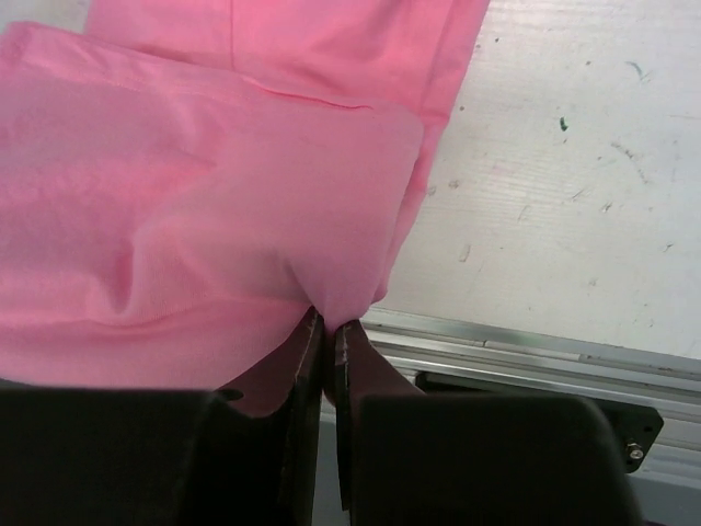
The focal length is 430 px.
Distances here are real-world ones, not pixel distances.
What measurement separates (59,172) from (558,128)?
28.7cm

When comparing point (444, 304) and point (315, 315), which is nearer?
point (315, 315)

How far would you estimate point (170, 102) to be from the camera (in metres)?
0.24

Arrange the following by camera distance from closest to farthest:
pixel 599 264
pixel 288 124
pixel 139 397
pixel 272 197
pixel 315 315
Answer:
1. pixel 139 397
2. pixel 315 315
3. pixel 272 197
4. pixel 288 124
5. pixel 599 264

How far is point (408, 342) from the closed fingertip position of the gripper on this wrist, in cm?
21.2

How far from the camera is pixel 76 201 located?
22.4cm

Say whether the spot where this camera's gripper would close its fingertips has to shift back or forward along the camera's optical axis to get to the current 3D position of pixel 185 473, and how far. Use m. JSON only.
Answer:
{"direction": "back", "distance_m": 0.110}

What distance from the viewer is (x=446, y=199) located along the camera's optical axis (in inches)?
11.49

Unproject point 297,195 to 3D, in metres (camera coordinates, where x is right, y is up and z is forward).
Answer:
(-0.026, 0.036, 0.211)

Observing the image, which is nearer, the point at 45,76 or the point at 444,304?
the point at 45,76

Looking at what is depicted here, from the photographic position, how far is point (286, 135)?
232 millimetres

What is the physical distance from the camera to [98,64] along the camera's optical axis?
242mm

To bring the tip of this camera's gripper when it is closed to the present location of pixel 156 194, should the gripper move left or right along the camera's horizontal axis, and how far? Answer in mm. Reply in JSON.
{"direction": "left", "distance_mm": 95}

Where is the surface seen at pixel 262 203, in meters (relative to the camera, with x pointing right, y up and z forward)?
(-0.043, 0.032, 0.209)

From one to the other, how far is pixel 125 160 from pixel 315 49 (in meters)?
0.12

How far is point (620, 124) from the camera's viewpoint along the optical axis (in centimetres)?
25.4

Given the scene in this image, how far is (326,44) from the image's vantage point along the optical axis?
244 millimetres

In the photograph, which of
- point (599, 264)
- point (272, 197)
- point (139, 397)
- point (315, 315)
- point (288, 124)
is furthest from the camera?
point (599, 264)

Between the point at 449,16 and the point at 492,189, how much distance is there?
106mm

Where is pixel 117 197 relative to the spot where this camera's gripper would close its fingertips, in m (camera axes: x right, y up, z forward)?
(-0.116, 0.054, 0.074)

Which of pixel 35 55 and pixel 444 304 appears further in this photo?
pixel 444 304

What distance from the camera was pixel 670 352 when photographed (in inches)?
12.48

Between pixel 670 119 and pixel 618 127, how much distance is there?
0.091ft

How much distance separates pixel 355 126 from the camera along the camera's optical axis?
0.766 feet

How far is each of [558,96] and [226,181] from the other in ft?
0.65

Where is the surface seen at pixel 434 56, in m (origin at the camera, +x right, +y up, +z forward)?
(0.048, 0.123, 0.245)

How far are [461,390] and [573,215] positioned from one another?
165 millimetres
